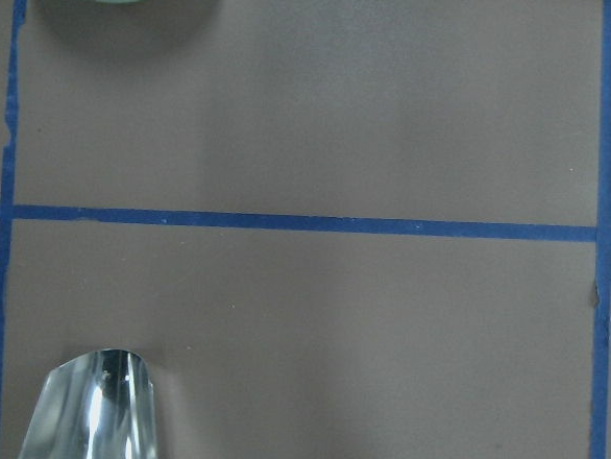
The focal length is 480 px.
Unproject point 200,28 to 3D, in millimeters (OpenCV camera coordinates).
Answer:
(-72, -137, 328)

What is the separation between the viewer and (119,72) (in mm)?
333

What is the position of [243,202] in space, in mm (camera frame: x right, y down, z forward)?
(-42, -18, 325)

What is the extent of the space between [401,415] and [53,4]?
14.50 inches

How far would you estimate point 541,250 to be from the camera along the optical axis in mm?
310

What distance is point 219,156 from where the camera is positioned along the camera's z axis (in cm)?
32.7

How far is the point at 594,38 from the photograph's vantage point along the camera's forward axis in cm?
30.9

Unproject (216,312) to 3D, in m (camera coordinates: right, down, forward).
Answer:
(-0.060, 0.056, 0.326)

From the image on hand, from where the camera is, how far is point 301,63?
0.32 metres

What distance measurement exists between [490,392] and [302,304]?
0.14m

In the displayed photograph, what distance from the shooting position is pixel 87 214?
13.13 inches

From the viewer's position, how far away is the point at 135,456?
0.31 m

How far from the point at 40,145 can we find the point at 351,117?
217 mm

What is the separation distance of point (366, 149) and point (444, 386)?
16.4 centimetres

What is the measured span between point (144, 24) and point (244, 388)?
0.26 metres

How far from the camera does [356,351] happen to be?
1.047ft

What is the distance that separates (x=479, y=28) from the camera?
31.5 cm

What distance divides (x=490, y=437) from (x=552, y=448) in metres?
0.04
